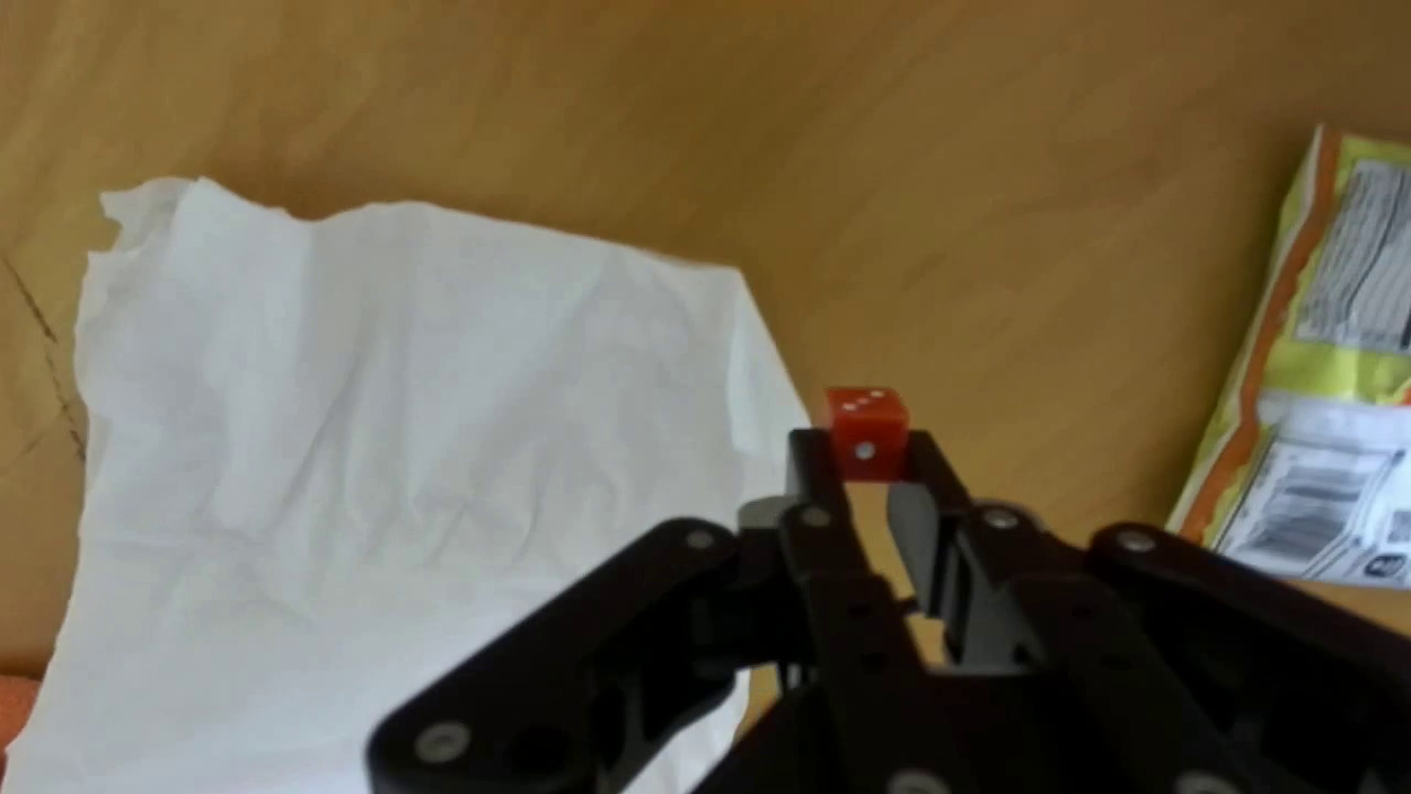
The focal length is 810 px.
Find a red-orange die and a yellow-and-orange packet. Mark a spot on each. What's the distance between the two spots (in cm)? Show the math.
Red-orange die: at (866, 435), depth ≈ 15.9 cm
Yellow-and-orange packet: at (1323, 364), depth ≈ 21.0 cm
Gap across the image ≈ 12.9 cm
Depth gap = 21.0 - 15.9 = 5.1 cm
Total distance = sqrt(gap across the image^2 + depth gap^2) = sqrt(12.9^2 + 5.1^2) = 13.9 cm
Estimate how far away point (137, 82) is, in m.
0.18
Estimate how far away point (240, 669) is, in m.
0.23
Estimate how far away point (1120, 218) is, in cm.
20.6
